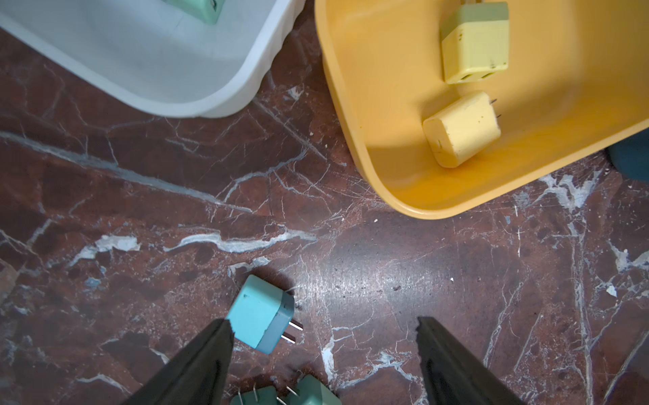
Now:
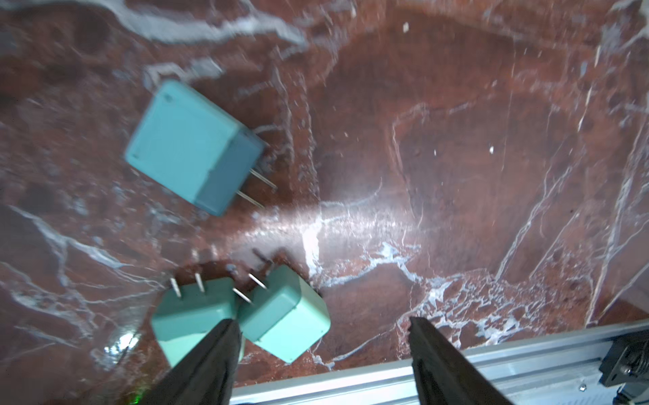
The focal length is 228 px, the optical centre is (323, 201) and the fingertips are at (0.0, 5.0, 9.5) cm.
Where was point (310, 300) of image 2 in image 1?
[329, 404]
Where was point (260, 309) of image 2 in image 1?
out of view
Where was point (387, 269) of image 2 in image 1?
[387, 372]
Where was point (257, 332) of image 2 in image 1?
out of view
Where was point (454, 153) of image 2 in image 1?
[424, 285]
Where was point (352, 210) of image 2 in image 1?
[354, 331]
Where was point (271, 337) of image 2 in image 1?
out of view
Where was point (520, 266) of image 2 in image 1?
[502, 361]
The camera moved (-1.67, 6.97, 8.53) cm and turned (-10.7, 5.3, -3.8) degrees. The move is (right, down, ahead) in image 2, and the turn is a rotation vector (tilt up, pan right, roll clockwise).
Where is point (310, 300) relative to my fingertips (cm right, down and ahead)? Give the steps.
Same point in image 1: (329, 404)
Lens distortion: small, but non-square pixels can throw off triangulation
Estimated depth ≈ 14.3 cm
Right of the camera ≈ -0.8 cm
Down from the camera ≈ 5.8 cm
From the fingertips = (right, down, depth) - fingertips = (-0.8, 5.8, 14.3) - (0.0, 5.0, 9.5) = (-0.8, 0.8, 4.8) cm
If I closed now, would that point be between the fingertips? no
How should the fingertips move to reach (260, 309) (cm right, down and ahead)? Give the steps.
Same point in image 1: out of view, so can't triangulate
Estimated depth ≈ 13.1 cm
Right of the camera ≈ -3.6 cm
Down from the camera ≈ 5.8 cm
From the fingertips = (right, down, depth) - fingertips = (-3.6, 5.8, 13.1) - (0.0, 5.0, 9.5) = (-3.6, 0.8, 3.6) cm
If I closed now, would that point be between the fingertips? no
